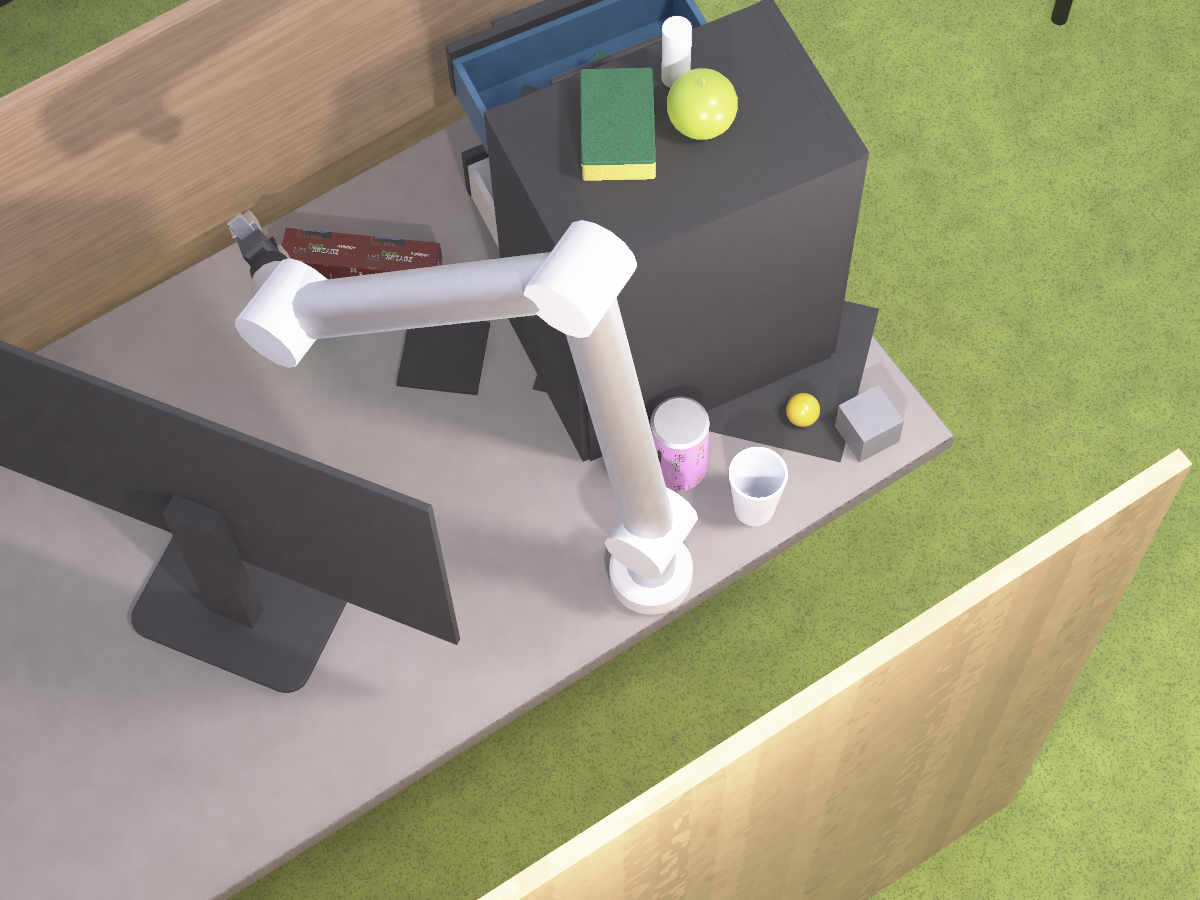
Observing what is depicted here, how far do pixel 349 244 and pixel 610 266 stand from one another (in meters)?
0.782

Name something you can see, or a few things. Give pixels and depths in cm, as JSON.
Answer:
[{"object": "box", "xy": [358, 253], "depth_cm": 264.7}, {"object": "tile", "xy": [444, 357], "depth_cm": 261.8}]

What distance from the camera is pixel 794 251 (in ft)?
7.659

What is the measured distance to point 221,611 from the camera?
245.9 centimetres

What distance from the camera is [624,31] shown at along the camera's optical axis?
2542mm

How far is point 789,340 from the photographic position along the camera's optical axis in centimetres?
252.1

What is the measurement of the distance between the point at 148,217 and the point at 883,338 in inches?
50.52

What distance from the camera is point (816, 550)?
3303 mm

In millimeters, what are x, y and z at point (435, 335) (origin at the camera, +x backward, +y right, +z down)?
(-2632, -198, -138)

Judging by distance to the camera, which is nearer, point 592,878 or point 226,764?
point 592,878

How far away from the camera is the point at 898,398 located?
8.498 ft

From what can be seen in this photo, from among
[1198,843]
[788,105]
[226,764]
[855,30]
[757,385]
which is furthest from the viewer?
[855,30]

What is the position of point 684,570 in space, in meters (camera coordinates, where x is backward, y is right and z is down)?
(-2.462, 0.095, 0.136)

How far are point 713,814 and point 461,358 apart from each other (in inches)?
29.12

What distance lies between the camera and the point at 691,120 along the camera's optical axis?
2.191m

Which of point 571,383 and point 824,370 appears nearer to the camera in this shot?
point 571,383

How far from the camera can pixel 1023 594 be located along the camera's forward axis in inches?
83.87

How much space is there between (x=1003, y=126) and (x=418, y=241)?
4.427 feet
